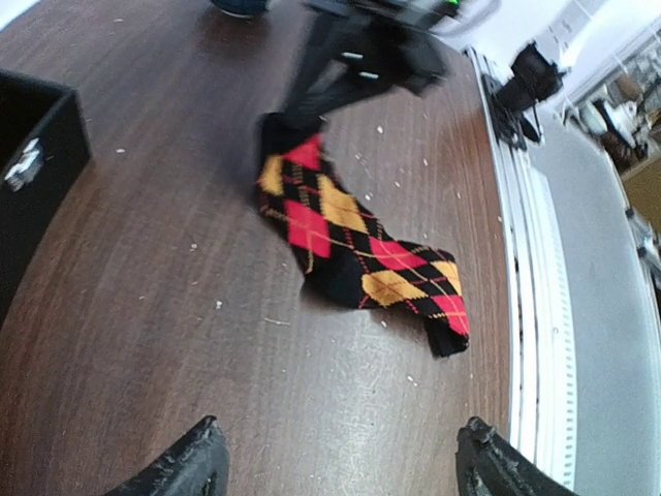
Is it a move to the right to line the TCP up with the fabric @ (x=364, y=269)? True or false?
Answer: true
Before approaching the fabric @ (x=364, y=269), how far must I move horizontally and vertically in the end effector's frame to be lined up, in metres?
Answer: It's 0.017 metres right and 0.040 metres down in the gripper's frame.
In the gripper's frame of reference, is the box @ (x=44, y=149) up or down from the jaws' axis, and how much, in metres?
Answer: The up/down move of the end effector in its own frame that lines it up with the box @ (x=44, y=149) is 0.084 metres up.
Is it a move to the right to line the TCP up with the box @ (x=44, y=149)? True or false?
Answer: false
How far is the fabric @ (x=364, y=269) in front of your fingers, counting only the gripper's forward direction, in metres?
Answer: 0.195 metres along the approach axis.
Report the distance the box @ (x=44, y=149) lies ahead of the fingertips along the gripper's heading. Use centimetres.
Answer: Estimated 11.3 centimetres.
